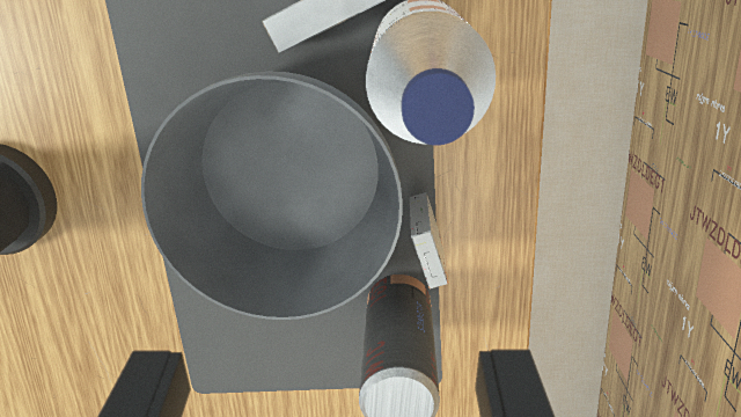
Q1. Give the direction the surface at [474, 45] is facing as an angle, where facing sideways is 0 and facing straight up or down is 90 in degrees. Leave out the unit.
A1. 26

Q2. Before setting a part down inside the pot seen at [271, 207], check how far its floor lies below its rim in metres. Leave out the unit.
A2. 0.076

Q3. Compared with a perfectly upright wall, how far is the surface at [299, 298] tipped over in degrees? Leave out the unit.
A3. 7

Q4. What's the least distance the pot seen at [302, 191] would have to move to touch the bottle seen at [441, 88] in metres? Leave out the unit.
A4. 0.018

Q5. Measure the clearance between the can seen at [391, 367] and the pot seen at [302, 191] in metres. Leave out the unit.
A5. 0.030

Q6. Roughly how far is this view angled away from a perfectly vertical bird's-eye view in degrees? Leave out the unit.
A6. 22

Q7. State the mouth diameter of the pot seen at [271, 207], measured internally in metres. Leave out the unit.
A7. 0.170

